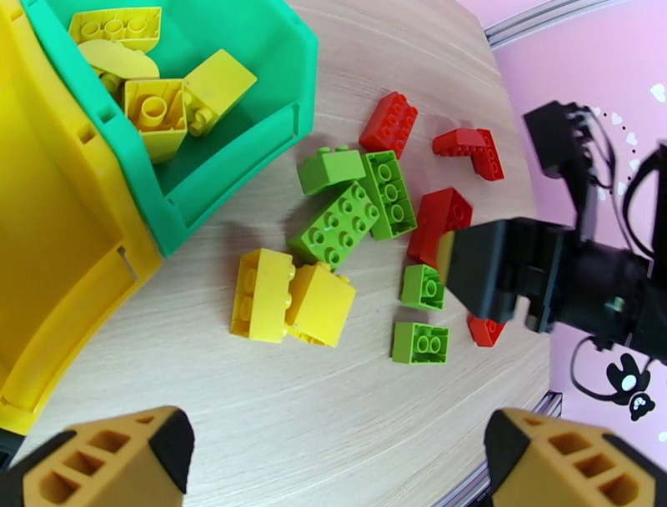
Is it accurate to tell a viewer of this photo that the red lego located at (388, 131) sits on the left side of the yellow brick located at (263, 298)?
Options: yes | no

no

Suppose the yellow brick located at (263, 298) leans over sideways onto the red lego located at (388, 131). Which side of the yellow brick located at (263, 298) should be propped, right or left, camera's view?
Options: left | right

right

Suppose the red lego located at (388, 131) and the yellow brick located at (263, 298) were shifted, keeping their distances from the camera, so it looked straight through both. Which would be at the back, the red lego located at (388, 131) or the yellow brick located at (263, 298)?
Options: the red lego | the yellow brick

the red lego

